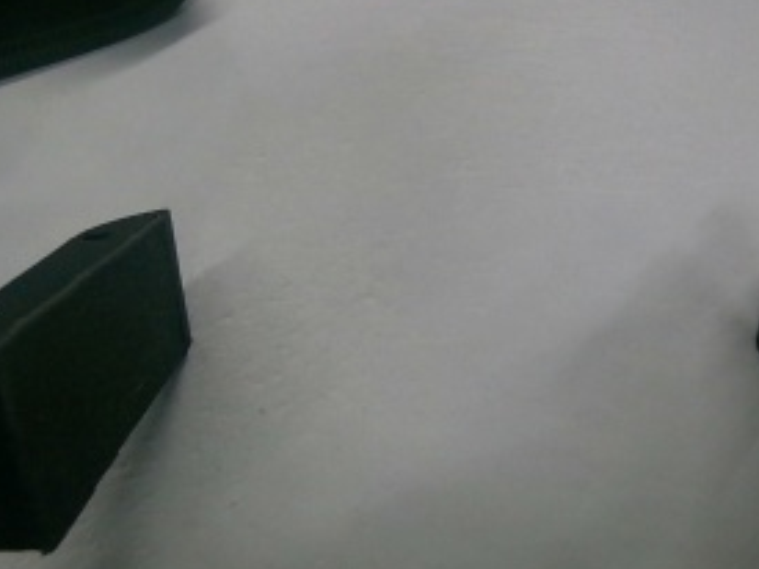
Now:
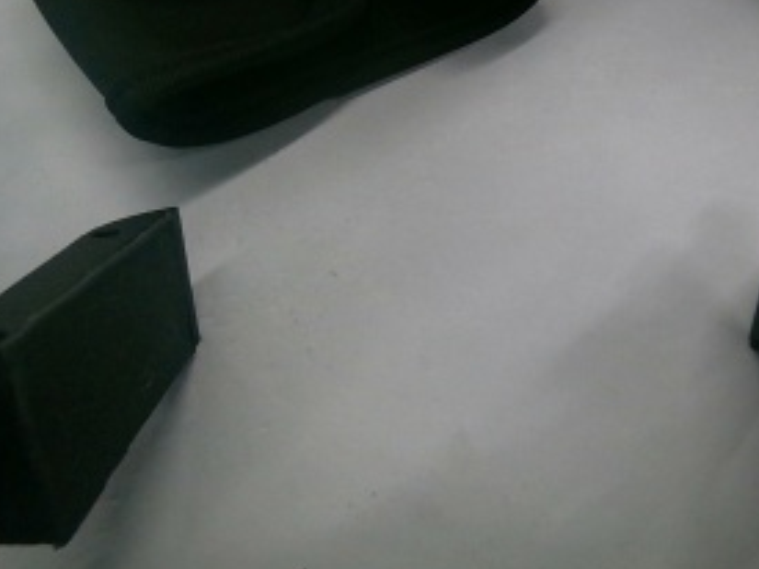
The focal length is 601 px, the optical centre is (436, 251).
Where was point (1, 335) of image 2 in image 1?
on the gripper
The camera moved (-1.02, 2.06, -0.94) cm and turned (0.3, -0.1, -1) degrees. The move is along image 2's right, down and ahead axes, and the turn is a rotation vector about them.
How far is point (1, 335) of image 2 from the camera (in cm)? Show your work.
In image 1: it moves with the camera, so can't triangulate
Depth by eye ~ 5.8 cm
